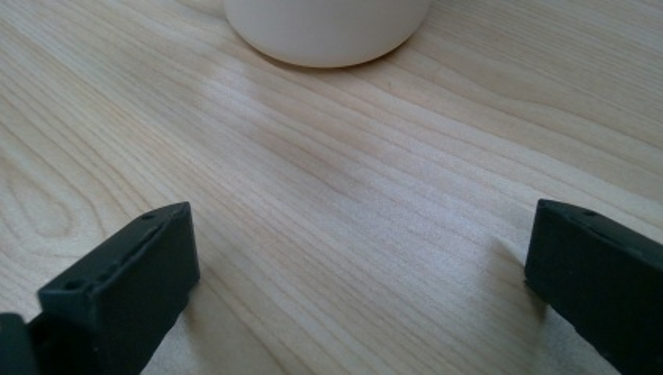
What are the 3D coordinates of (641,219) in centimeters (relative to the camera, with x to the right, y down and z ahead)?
(9.5, 0.9, 10.2)

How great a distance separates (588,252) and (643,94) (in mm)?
100

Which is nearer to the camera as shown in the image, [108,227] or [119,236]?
[119,236]

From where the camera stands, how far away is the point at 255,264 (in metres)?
0.096

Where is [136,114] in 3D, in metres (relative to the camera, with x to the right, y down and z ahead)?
(-0.069, -0.026, 0.120)

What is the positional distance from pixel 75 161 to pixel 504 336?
0.459 feet

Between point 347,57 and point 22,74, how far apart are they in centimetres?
12.4

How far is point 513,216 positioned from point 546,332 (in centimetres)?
3.3

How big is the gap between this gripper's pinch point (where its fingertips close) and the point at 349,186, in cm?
1.1

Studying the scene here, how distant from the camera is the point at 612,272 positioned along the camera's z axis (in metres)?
0.062

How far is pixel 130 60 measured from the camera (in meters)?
0.133

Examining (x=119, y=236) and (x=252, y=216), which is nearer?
(x=119, y=236)

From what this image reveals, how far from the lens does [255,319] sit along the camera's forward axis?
8.9 cm

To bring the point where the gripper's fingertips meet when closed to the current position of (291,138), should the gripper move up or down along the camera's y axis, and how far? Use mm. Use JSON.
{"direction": "up", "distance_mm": 25}

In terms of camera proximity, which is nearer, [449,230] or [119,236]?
[119,236]

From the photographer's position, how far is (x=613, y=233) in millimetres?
64

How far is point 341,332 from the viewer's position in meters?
0.088

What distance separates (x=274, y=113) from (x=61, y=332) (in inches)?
3.45

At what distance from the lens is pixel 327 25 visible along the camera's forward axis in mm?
110

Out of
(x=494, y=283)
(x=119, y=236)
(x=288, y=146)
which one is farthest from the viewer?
(x=288, y=146)

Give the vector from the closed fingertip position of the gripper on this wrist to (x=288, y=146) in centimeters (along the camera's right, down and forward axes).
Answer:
(-2.3, -2.2, 0.2)

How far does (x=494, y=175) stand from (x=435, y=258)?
0.036 meters

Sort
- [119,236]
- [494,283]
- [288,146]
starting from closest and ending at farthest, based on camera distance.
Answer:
1. [119,236]
2. [494,283]
3. [288,146]

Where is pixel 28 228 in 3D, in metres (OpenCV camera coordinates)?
(-0.090, 0.012, 0.101)

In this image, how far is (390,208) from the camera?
10.4 cm

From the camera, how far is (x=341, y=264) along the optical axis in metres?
0.096

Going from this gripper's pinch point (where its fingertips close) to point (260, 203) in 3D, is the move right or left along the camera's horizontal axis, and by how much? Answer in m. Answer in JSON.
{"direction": "left", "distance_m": 0.031}
